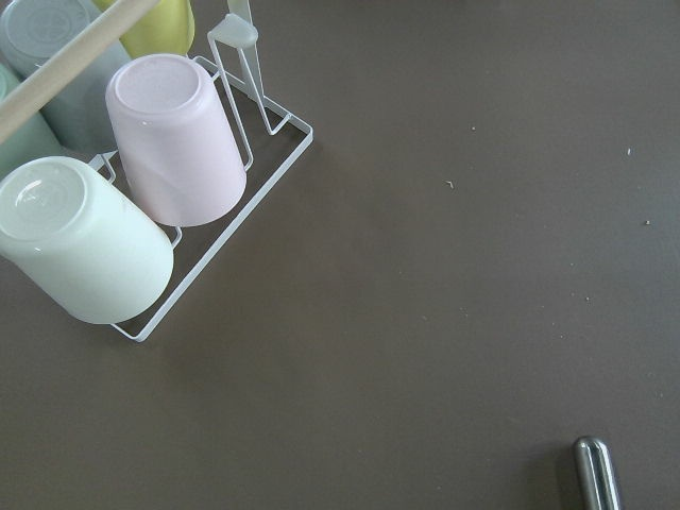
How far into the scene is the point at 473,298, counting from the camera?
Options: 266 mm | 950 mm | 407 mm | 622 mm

407 mm

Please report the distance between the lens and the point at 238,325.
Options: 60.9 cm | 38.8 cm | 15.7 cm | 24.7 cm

38.8 cm

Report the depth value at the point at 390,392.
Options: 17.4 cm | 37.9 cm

37.9 cm

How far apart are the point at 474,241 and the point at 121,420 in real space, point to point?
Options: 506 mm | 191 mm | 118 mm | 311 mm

311 mm

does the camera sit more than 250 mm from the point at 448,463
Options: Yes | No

Yes

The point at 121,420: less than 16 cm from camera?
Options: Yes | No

No

